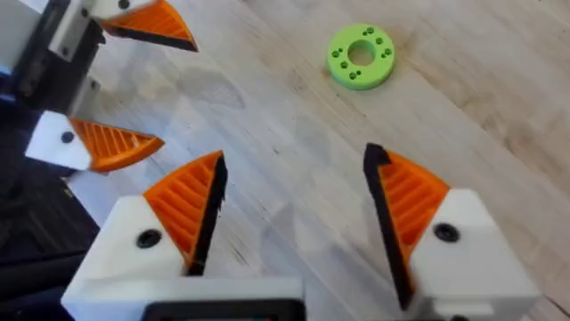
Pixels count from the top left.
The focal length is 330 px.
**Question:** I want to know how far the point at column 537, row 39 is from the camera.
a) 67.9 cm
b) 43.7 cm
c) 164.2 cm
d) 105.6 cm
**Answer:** b) 43.7 cm

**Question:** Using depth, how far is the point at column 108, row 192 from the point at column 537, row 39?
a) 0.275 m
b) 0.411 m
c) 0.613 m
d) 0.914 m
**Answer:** c) 0.613 m

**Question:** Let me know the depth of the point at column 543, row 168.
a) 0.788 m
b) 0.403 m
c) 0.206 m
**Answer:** b) 0.403 m

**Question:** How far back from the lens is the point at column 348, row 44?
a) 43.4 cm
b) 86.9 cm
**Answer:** a) 43.4 cm

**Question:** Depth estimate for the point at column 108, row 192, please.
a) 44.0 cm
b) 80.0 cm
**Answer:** a) 44.0 cm

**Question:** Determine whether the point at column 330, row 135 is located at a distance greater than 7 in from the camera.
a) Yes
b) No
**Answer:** a) Yes

